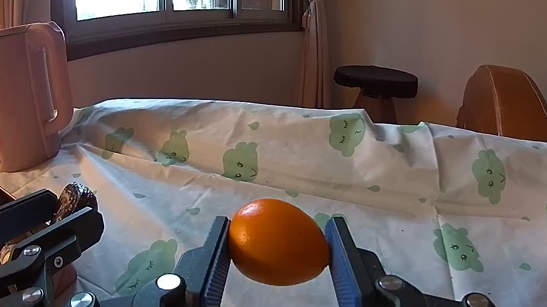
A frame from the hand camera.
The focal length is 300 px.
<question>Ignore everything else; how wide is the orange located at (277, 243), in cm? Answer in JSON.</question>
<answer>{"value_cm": 3.6}</answer>
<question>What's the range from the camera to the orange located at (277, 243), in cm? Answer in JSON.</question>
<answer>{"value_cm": 10.0}</answer>
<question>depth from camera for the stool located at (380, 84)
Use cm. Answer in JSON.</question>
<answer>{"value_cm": 182.2}</answer>
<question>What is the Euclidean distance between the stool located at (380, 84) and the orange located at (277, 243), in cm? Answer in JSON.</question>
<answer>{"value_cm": 189.7}</answer>
